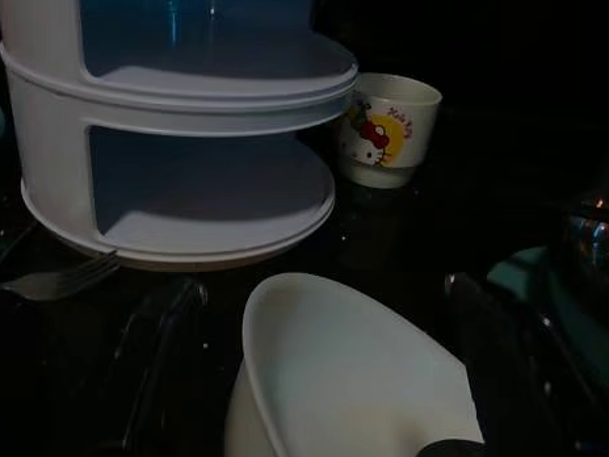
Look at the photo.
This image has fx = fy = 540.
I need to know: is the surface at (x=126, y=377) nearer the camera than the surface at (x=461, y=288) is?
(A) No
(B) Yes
(B)
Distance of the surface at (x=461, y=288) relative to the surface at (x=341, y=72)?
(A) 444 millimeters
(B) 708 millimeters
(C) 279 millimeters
(C)
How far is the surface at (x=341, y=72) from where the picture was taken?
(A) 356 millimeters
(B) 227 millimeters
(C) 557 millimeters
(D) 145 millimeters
(A)
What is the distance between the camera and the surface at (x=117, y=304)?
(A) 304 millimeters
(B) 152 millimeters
(A)
